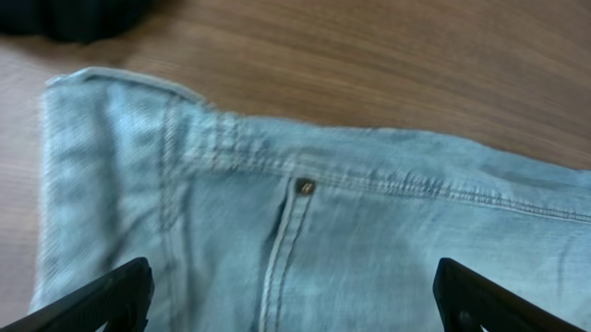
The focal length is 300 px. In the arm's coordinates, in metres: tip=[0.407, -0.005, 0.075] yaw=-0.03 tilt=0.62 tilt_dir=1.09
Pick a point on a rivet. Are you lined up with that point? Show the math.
Rivet: at (303, 187)
Going straight down, the gripper lands at: (249, 236)
Gap right in the image ≈ 0.033 m
Gap up in the image ≈ 0.029 m
Image right, in the arm's axes = (cos(yaw), sin(yaw)) = (cos(-0.03), sin(-0.03)) = (1.000, -0.030)
Image up, in the arm's axes = (-sin(yaw), cos(yaw)) = (0.030, 1.000)
Move = gap right * image right + gap up * image up = 0.033 * (1.000, -0.030) + 0.029 * (0.030, 1.000) = (0.034, 0.028) m
Goal = tip + move = (0.407, -0.005) + (0.034, 0.028) = (0.441, 0.023) m
Length of the move = sqrt(0.034^2 + 0.028^2) = 0.044 m
Lined up (within 0.02 m)? 0.044 >= 0.02, so no
